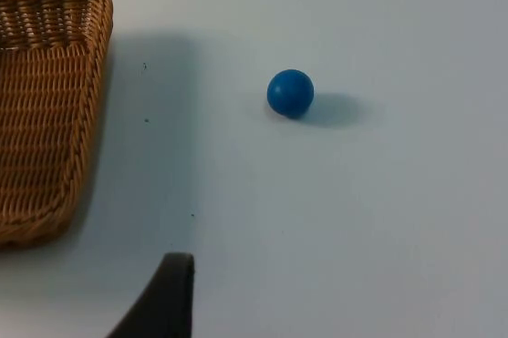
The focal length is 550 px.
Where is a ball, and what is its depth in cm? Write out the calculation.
Pixel: (289, 92)
Endpoints: (279, 114), (301, 71)
Span in the image = sqrt((301 - 279)**2 + (114 - 71)**2) = 48 px
Physical span ~ 4.3 cm
Distance = focal length * physical span / span in the image = 550 * 4.3 / 48 = 49.3 cm
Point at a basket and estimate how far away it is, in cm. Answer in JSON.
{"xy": [98, 29], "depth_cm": 50.8}
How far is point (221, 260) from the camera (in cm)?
42.0
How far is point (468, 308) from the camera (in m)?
0.381
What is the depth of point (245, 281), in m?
0.407
